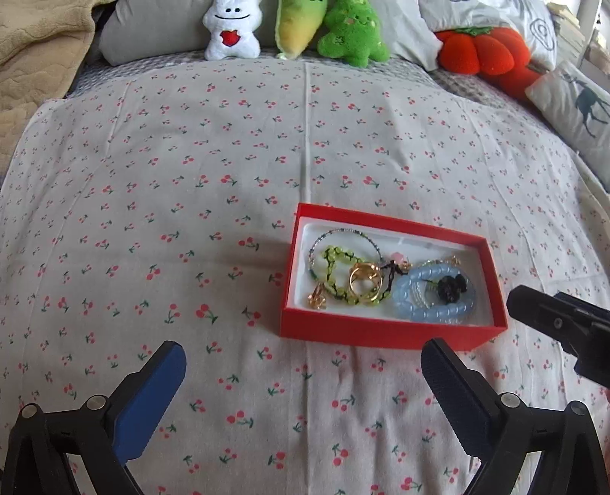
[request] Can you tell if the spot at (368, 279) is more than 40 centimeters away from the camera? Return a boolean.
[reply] False
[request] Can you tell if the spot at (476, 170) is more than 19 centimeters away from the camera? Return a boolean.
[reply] True
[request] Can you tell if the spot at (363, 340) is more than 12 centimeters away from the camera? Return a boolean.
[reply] True
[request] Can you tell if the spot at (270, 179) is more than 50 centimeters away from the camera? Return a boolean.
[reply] False
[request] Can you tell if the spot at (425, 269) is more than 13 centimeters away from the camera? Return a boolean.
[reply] True
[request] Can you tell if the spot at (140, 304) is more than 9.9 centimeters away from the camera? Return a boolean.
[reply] True
